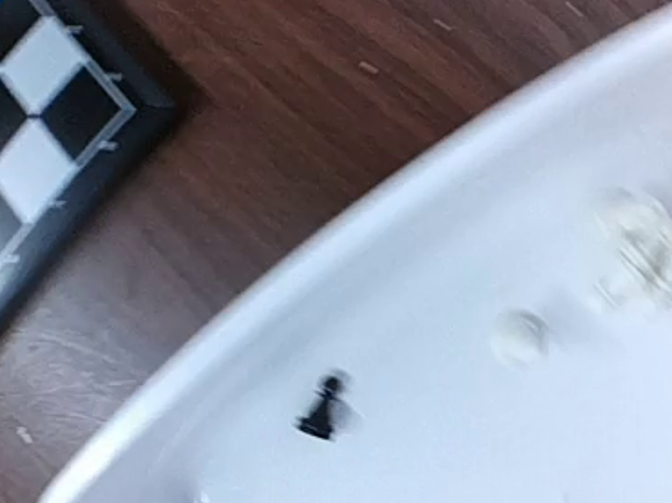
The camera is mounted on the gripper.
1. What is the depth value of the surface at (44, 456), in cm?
25 cm.
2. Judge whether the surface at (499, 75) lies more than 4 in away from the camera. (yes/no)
Yes.
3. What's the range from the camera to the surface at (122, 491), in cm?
22 cm.
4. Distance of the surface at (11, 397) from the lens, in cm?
25 cm.
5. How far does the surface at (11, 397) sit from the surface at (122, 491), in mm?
81 mm.
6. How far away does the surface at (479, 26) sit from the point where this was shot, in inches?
9 in.
